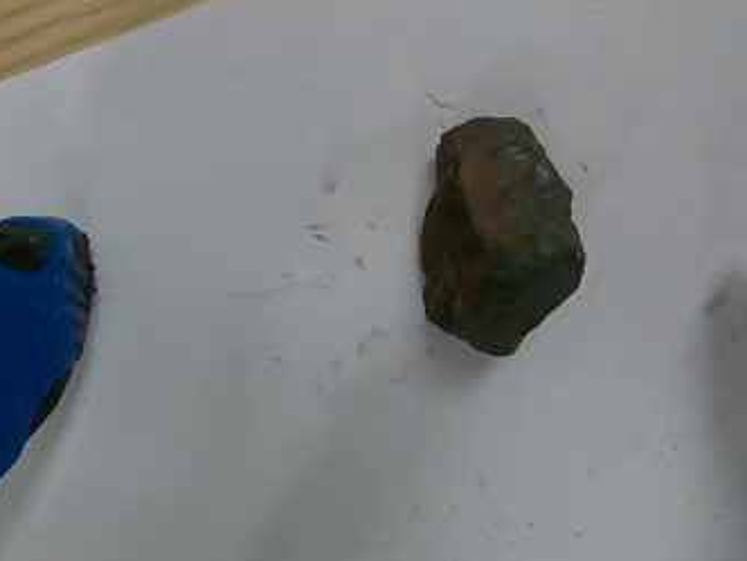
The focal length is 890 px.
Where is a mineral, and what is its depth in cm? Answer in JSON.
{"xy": [498, 237], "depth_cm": 10.2}
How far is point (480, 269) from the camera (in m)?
0.103
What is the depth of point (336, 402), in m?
0.122
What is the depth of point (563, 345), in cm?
12.2
